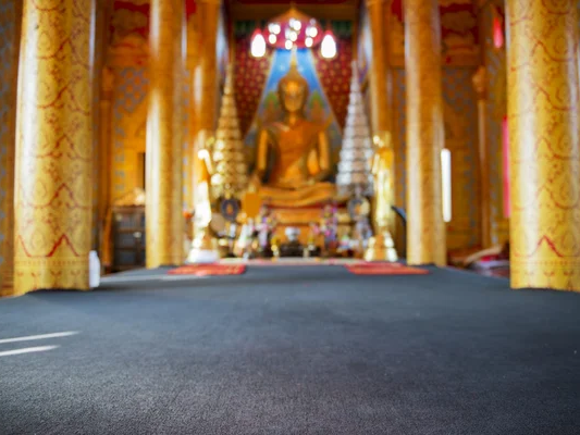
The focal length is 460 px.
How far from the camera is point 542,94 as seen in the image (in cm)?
444

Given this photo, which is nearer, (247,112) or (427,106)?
(427,106)

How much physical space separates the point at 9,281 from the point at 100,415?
5642 mm

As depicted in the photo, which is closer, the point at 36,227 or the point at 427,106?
the point at 36,227

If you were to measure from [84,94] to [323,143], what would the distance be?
1115cm

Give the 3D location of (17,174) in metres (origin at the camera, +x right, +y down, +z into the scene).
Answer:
(-2.51, -0.40, 4.29)

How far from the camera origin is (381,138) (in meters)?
10.3

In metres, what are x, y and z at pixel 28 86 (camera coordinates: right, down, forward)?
(-2.40, -1.21, 4.28)

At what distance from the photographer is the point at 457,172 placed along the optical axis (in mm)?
12860

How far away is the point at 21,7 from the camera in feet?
20.3

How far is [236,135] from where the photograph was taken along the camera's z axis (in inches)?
526

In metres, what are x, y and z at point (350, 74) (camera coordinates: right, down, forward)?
(2.19, -5.15, 16.61)

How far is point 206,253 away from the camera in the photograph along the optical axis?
9601 mm

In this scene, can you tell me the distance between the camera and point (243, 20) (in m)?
16.8

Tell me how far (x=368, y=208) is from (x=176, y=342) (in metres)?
10.8

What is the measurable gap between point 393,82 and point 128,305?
11.3m

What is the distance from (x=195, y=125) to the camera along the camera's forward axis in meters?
13.2

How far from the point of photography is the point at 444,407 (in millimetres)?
1392

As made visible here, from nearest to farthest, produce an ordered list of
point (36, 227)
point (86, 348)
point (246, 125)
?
point (86, 348) < point (36, 227) < point (246, 125)

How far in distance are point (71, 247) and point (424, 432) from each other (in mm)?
3938

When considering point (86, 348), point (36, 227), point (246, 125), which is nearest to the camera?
point (86, 348)

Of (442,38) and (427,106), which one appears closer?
(427,106)

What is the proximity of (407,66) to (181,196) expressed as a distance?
196 inches
